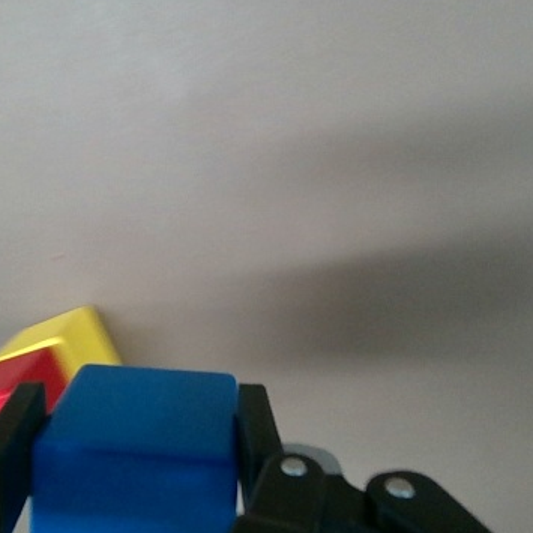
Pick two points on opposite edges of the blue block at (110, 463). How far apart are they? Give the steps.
Physical span ~ 4.6 cm
Edges: (33, 463), (234, 463)
Span in the image = 234 - 33 = 201 px
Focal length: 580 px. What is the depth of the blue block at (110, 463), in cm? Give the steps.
Depth = focal length * physical span / span in the image = 580 * 4.6 / 201 = 13.3 cm
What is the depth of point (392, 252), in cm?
31.3
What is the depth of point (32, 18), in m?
0.325
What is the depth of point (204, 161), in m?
0.323
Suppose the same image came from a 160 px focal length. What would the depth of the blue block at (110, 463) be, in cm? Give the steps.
Depth = focal length * physical span / span in the image = 160 * 4.6 / 201 = 3.7 cm
